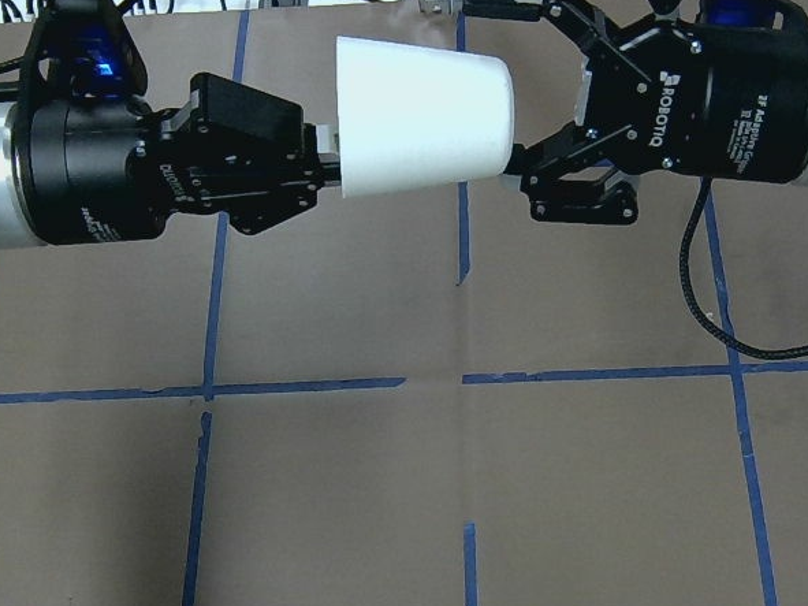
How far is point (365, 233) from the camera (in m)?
0.956
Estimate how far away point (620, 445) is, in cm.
84.6
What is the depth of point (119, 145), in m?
0.472
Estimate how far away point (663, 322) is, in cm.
90.0
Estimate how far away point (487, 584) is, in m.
0.804
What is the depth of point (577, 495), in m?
0.834
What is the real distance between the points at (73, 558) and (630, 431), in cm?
50.3
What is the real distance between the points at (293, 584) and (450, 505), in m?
0.150
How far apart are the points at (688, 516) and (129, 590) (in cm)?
48.5
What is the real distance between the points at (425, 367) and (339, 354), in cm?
8.3
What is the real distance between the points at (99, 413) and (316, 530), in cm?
24.3
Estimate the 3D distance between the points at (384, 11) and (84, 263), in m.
0.438
